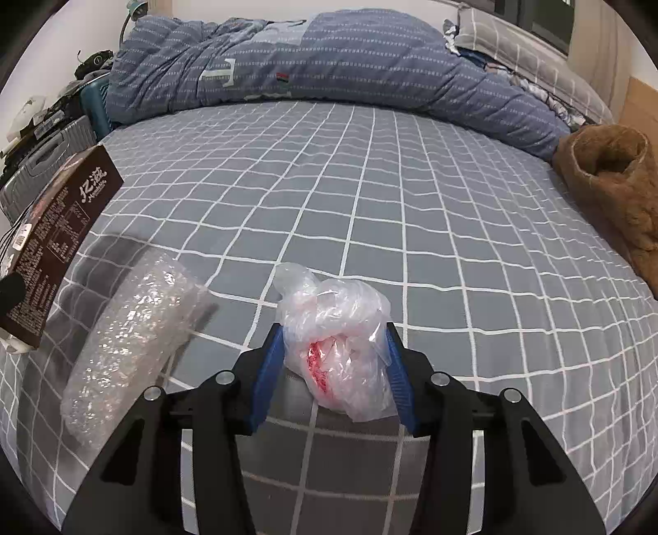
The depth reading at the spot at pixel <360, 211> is 248 millimeters.
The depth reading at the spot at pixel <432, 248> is 217 millimeters.
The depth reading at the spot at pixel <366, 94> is 515 millimeters.
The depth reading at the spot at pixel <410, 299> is 179 millimeters.
